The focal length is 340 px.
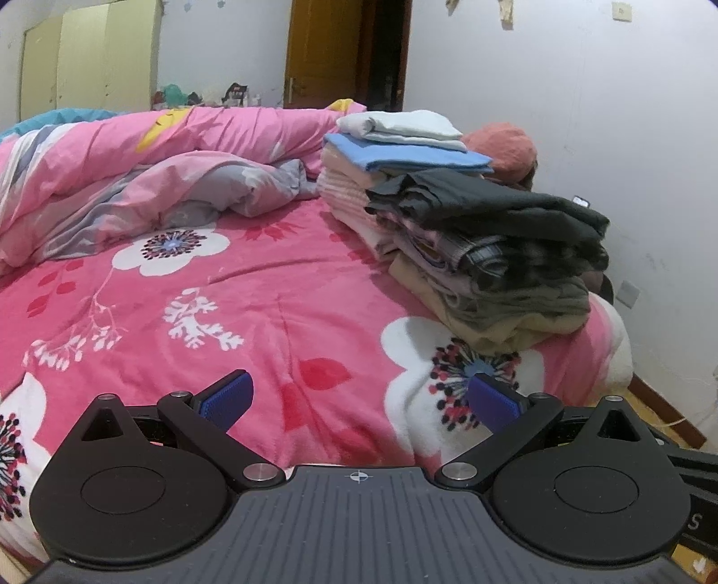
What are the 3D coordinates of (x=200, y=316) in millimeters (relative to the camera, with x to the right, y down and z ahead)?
(-183, 25, 354)

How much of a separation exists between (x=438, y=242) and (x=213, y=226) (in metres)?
0.492

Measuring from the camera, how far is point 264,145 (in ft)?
2.270

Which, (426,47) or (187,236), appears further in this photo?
(426,47)

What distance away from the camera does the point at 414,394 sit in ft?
0.984

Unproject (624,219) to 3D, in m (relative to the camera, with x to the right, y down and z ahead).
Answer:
(0.932, -0.264, 0.889)

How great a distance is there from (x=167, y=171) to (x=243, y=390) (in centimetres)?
58.8

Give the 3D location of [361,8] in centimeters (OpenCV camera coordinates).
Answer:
(0.5, -244.9, 209.3)

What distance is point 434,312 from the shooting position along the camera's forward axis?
40.6 centimetres

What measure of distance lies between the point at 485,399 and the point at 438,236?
8.29 inches

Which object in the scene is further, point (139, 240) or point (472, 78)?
point (472, 78)

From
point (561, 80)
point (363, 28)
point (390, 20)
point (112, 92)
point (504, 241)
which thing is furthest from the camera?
point (363, 28)

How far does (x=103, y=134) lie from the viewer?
0.455 metres

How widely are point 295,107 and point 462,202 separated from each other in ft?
7.136

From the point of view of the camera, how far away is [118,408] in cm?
7.3

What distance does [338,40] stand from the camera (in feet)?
6.876

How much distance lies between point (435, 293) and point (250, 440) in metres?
0.269

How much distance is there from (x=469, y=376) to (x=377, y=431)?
122mm

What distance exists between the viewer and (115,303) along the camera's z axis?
0.369 meters

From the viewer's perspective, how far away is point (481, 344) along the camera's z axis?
346mm

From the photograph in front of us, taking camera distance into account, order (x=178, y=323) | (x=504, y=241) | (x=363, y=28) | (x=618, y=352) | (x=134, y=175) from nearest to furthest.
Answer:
1. (x=504, y=241)
2. (x=178, y=323)
3. (x=618, y=352)
4. (x=134, y=175)
5. (x=363, y=28)

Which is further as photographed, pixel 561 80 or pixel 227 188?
pixel 561 80

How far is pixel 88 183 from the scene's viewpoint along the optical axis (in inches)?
18.51
